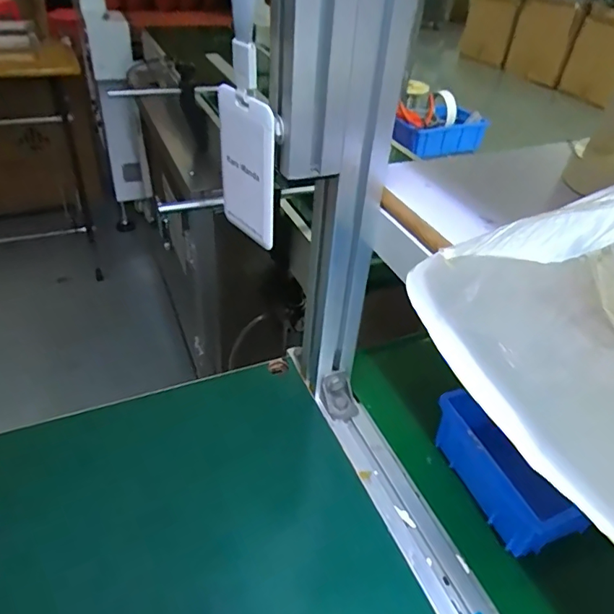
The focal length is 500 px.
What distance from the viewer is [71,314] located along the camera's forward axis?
1659 millimetres

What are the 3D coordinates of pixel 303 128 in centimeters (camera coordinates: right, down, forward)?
(-0.3, -11.9, 33.2)

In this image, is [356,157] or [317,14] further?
[356,157]

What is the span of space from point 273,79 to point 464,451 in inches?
13.60

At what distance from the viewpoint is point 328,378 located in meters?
0.508

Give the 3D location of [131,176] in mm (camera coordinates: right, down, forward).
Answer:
(-664, -494, 1892)

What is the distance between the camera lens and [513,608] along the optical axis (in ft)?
1.683

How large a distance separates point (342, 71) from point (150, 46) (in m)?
1.324

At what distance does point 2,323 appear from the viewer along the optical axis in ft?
5.411

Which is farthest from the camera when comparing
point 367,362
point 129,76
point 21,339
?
point 21,339

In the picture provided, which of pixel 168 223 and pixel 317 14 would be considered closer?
pixel 317 14

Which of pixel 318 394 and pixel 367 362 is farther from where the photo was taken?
pixel 367 362

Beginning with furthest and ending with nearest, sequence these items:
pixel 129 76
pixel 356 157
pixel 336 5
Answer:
pixel 129 76 → pixel 356 157 → pixel 336 5

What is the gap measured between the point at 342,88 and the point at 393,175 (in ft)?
0.290

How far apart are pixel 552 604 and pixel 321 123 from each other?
51.7 cm

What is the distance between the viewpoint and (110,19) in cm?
124.7

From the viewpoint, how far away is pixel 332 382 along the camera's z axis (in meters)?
0.509

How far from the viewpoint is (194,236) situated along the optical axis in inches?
39.86

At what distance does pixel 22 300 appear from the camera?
5.305ft

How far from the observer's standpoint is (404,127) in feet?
3.438

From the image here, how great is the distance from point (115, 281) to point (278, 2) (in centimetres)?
155.1

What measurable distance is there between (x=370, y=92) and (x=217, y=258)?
0.790 meters

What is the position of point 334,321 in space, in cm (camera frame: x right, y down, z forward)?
(2.7, 1.4, 47.8)
